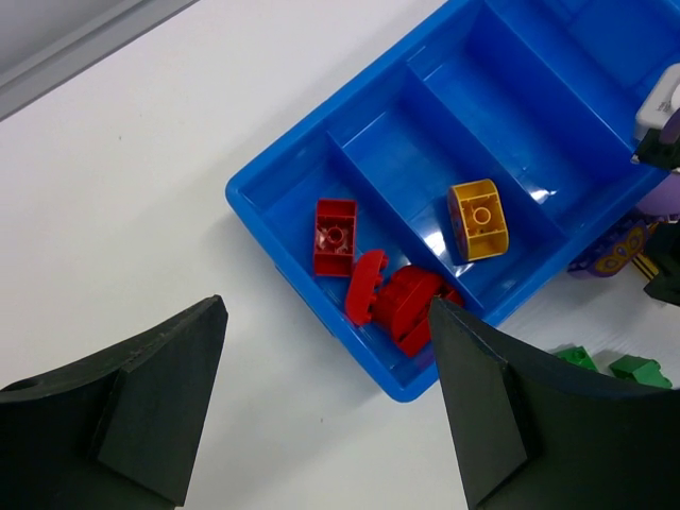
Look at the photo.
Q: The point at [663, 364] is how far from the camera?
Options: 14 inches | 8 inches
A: 14 inches
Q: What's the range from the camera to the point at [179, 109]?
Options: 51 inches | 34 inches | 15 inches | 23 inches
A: 15 inches
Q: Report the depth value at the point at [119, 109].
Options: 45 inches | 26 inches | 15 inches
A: 15 inches
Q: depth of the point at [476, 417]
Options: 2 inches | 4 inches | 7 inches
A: 4 inches
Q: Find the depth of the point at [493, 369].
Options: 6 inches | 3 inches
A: 3 inches
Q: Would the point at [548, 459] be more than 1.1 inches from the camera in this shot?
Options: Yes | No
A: Yes
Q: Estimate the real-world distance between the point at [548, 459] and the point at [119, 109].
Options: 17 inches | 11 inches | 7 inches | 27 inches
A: 17 inches
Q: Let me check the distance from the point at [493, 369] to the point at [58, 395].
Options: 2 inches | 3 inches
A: 3 inches
